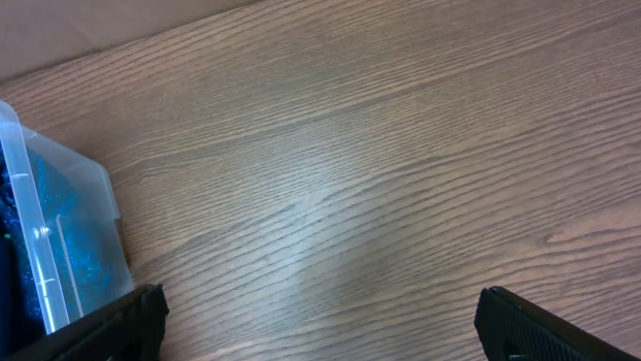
Along the viewing direction, how far away is pixel [235, 167] (centimetres)? Tell me briefly. The camera depth at pixel [235, 167] is 37.7 cm.
Which object lies further away from the lens, pixel [187, 90] or pixel [480, 316]? Answer in a sentence. Of pixel [187, 90] and pixel [480, 316], the more distant from the viewpoint is pixel [187, 90].
How far is pixel [425, 211] from where the picture was taken (centimetres)? Tell me briefly. The distance from the camera to pixel [425, 211] is 36.2 cm.
How far is it from pixel [361, 221] over to pixel [187, 90] (centimetres)? Tell me briefly. Pixel [361, 221] and pixel [187, 90] are 25.4 cm apart.
How far is pixel [11, 55] from me, looking through this camera (centimetres)? Tell me briefly. The camera is separated from pixel [11, 55] by 37.7 cm.
Looking at this photo, what's the depth of pixel [102, 21] (centimetres)? Tell me briefly. Pixel [102, 21] sits 37.3 cm from the camera.
How far from pixel [102, 21] is pixel [480, 316] (centimetres)? Answer in a sentence. A straight line from pixel [480, 316] to pixel [102, 21] would be 45.8 cm long.
Is pixel [361, 221] less than 79 cm out from the lens? Reply YES or NO. YES
